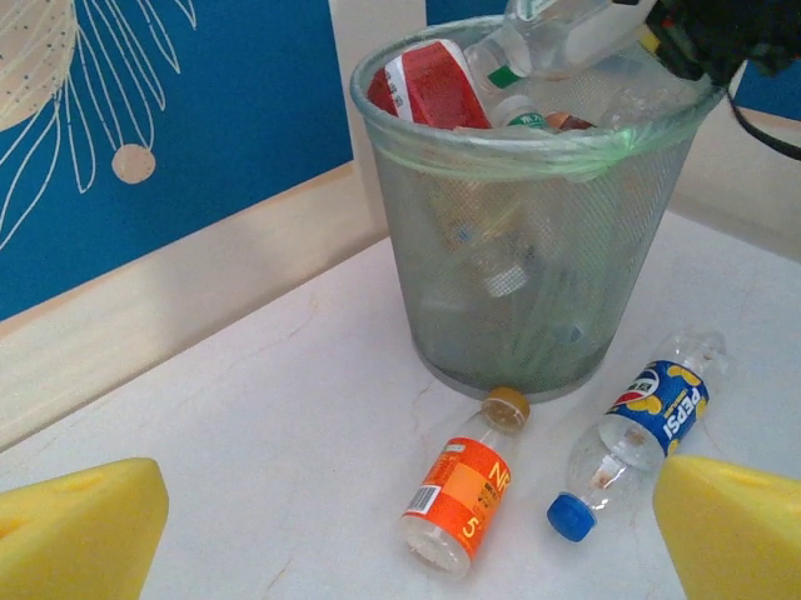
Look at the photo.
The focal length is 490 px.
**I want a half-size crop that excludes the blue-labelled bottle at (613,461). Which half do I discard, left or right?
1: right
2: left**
1: right

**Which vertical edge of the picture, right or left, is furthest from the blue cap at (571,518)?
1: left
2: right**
1: left

